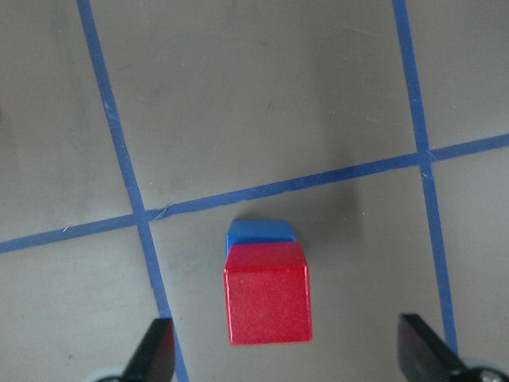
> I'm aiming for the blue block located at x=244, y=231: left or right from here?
The side of the gripper that the blue block located at x=244, y=231 is on is the left.
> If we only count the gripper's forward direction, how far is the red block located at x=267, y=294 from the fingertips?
Projected onto the approach axis, the distance from the fingertips to the red block located at x=267, y=294 comes to 5.4 cm.
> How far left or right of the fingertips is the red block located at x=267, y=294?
Laterally, the red block located at x=267, y=294 lies away from the gripper tips by 0.5 cm to the left.
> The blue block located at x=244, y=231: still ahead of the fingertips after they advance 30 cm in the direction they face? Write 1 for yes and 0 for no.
0
